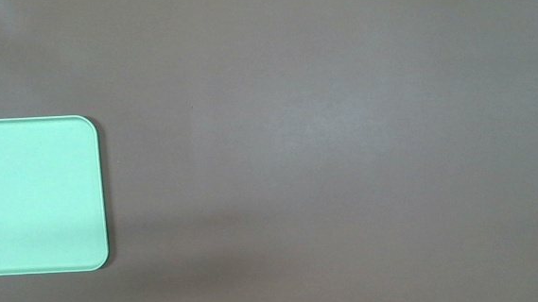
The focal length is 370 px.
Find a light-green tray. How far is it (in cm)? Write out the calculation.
Pixel: (36, 221)
Endpoints: (30, 118), (37, 273)
Apparent size = √((37 - 30)² + (273 - 118)²) = 155 px
True size ≈ 26.7 cm
Distance from the camera = focal length × true size / apparent size = 370 × 26.7 / 155 = 63.7 cm
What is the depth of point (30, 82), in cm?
60.6
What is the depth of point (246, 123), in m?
0.618
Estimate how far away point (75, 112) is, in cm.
61.2
